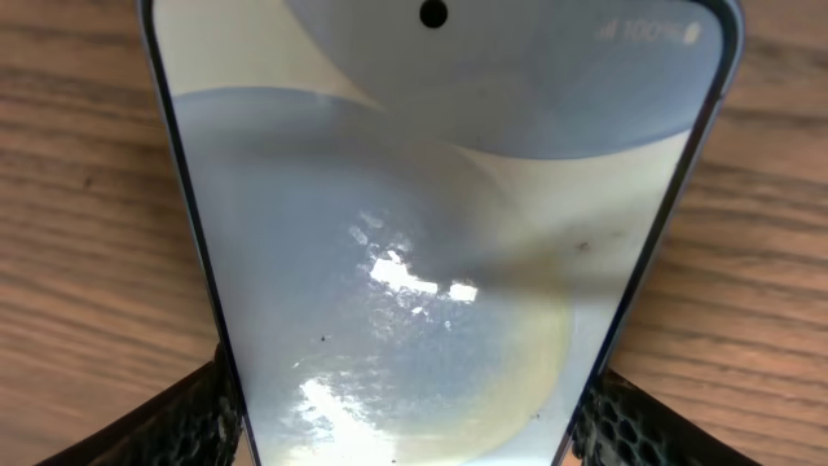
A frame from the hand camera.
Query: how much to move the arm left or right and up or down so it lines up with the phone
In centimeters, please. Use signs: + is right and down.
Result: 0.4, -5.6
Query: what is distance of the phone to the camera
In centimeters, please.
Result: 6.3
